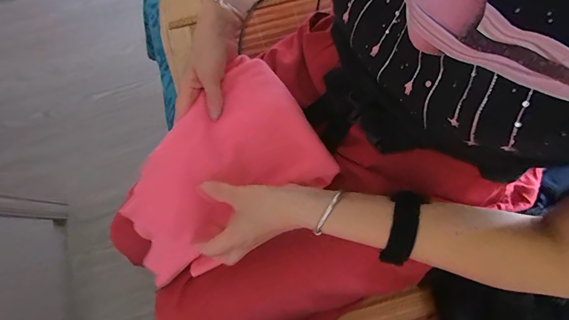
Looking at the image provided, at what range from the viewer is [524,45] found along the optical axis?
170 mm

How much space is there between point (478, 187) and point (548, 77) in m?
0.234

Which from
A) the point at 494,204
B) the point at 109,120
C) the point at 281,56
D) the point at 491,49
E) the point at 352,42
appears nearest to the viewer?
the point at 491,49

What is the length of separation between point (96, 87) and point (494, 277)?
119.8cm

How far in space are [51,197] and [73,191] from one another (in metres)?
0.061

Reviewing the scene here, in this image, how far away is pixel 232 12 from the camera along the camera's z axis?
1.278 ft

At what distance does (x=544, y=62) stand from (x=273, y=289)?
338mm

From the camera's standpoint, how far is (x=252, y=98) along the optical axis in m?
0.389

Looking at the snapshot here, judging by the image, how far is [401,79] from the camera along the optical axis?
25.3 centimetres

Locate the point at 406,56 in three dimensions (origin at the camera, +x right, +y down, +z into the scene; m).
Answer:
(0.091, -0.077, 0.243)

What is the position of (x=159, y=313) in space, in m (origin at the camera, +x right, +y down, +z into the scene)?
(-0.166, 0.204, 0.432)

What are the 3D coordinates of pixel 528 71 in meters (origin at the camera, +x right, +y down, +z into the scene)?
(0.134, -0.049, 0.178)

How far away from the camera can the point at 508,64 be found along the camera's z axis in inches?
7.25

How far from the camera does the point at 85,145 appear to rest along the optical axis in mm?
1039

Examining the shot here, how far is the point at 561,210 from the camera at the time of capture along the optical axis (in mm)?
246

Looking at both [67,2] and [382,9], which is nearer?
[382,9]

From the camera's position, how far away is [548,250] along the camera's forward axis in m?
0.237

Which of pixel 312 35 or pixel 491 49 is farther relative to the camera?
pixel 312 35

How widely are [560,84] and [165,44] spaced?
0.531 m

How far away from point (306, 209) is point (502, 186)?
0.246 meters

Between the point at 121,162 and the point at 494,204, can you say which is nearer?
the point at 494,204

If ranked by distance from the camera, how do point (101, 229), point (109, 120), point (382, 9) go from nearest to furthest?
point (382, 9), point (101, 229), point (109, 120)

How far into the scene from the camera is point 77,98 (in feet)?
3.491
